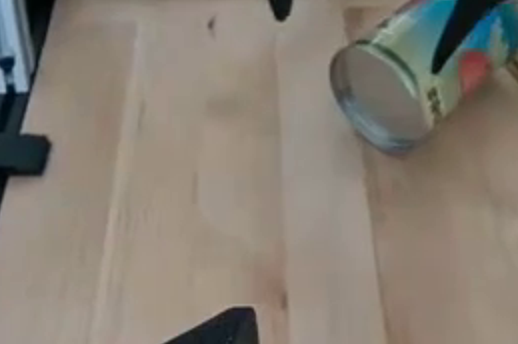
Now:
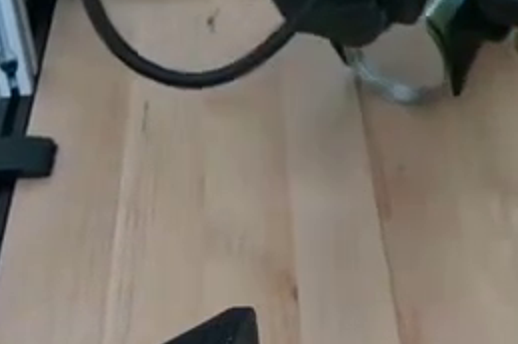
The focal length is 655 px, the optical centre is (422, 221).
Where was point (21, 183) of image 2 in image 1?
[12, 180]
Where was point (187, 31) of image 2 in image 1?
[187, 34]
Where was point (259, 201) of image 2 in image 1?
[252, 206]
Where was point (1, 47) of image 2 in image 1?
out of view
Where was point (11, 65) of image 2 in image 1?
[7, 61]
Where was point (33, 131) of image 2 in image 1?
[27, 128]
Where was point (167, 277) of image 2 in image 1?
[157, 279]
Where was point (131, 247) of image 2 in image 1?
[121, 248]
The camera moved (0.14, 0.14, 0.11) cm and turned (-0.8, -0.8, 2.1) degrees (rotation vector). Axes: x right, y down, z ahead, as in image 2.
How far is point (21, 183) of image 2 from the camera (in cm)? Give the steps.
Same point in image 1: (12, 180)
Lens distortion: small
Corrected for the turn = (12, 180) rotated by (0.8, 0.8, -2.1) degrees = (23, 186)
Shift in y = 186 − 183 = 3 px, too small to triangulate
Depth by eye ≈ 35.8 cm
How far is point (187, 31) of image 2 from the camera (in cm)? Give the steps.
Same point in image 1: (187, 34)
Lens distortion: small
Corrected for the turn = (187, 34) rotated by (0.8, 0.8, -2.1) degrees = (190, 34)
Shift in x = 190 − 187 = 3 px, too small to triangulate
Depth by eye ≈ 43.4 cm
